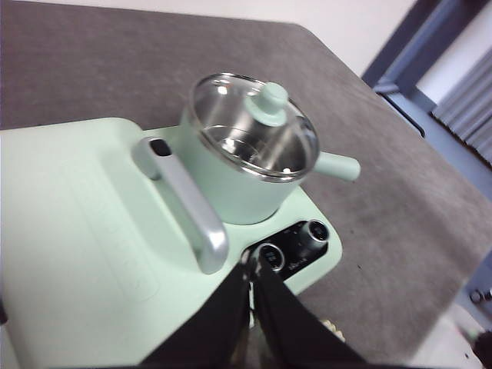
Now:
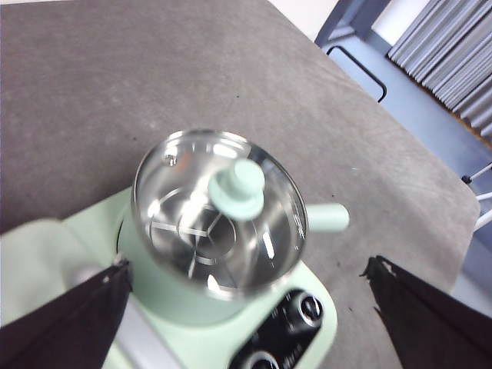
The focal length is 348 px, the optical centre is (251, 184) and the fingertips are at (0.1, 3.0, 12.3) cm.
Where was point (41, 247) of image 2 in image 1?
[117, 130]
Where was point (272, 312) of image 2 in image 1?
[284, 230]
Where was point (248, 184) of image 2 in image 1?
[276, 96]
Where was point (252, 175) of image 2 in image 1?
[279, 91]
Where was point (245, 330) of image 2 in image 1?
[261, 234]
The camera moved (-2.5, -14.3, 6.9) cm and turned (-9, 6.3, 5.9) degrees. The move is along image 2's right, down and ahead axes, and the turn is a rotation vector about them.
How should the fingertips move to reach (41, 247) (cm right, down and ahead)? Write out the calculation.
In image 1: (117, 130)
Lens distortion: small
Corrected for the turn = (117, 130) rotated by (9, -6.3, -5.9) degrees = (57, 85)
Disparity in y = 85 - 247 = -162 px
Pixels from centre = 85 - 184 = -99 px
Depth = (focal length · move down - pixels from centre · move ahead) / disparity = (348 · (-14.3) - (-99) · 6.9) / (-162) = (-4976.4 - (-683.1)) / (-162) = -4293.3 / (-162) = 26.5 cm
Right of the camera = (x - centre x) · depth / focal length = (41 - 251) · 26.5 / 348 = -16.0 cm
Down from the camera = (y - centre y) · depth / focal length = (247 - 184) · 26.5 / 348 = 4.8 cm
From the fingertips = (right, down, depth) - fingertips = (-16.0, 4.8, 26.5) - (0.1, 3.0, 12.3) = (-16.1, 1.8, 14.2) cm
Between the fingers? no
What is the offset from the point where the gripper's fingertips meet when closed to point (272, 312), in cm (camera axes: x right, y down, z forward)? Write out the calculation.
In image 1: (284, 230)
Lens distortion: small
Corrected for the turn = (284, 230) rotated by (9, -6.3, -5.9) degrees = (247, 173)
Disparity in y = 173 - 312 = -139 px
Pixels from centre = 173 - 184 = -11 px
Depth = (focal length · move down - pixels from centre · move ahead) / disparity = (348 · (-14.3) - (-11) · 6.9) / (-139) = (-4976.4 - (-75.9)) / (-139) = -4900.5 / (-139) = 35.3 cm
Right of the camera = (x - centre x) · depth / focal length = (272 - 251) · 35.3 / 348 = 2.1 cm
Down from the camera = (y - centre y) · depth / focal length = (312 - 184) · 35.3 / 348 = 13.0 cm
From the fingertips = (right, down, depth) - fingertips = (2.1, 13.0, 35.3) - (0.1, 3.0, 12.3) = (2.0, 10.0, 23.0) cm
Between the fingers? no
